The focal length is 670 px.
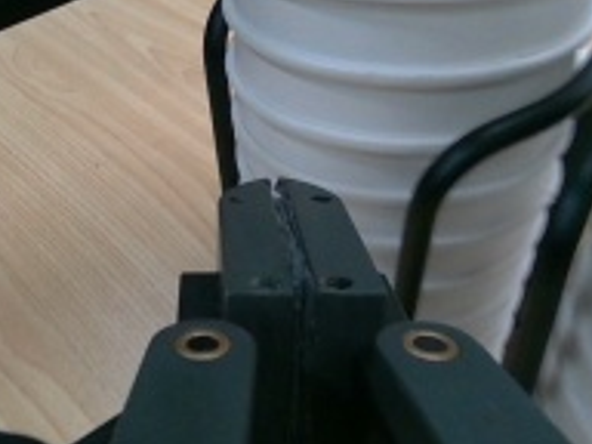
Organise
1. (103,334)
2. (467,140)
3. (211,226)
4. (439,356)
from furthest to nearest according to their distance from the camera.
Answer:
(211,226), (103,334), (467,140), (439,356)

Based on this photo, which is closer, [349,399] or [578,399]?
[349,399]

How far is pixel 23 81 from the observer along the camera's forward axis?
388mm

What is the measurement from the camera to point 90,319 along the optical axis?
26.2cm

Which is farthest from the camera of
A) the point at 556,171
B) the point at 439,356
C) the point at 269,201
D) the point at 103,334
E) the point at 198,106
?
the point at 198,106

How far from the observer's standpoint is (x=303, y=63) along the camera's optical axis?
5.61 inches

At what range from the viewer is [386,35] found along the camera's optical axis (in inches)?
5.37

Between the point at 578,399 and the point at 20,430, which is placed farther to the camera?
the point at 20,430

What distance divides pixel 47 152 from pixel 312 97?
23.3 cm

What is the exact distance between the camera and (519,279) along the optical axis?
19.2cm

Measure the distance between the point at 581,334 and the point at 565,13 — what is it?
0.063 m

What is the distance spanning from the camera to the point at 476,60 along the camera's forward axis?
137 mm

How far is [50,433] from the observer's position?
22.7 cm

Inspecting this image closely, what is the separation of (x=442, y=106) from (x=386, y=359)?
0.274 ft

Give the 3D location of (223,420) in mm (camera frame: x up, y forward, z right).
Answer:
(-18, 61, -7)

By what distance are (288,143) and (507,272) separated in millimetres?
70

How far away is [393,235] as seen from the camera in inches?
6.47

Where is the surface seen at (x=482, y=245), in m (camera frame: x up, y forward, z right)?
(-0.005, 0.170, 0.045)

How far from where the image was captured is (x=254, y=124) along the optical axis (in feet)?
0.540

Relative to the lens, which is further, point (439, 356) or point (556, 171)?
point (556, 171)

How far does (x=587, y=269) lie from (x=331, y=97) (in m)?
0.060

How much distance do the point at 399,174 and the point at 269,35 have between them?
42 mm

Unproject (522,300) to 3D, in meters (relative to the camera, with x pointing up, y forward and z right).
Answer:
(-0.016, 0.143, 0.045)
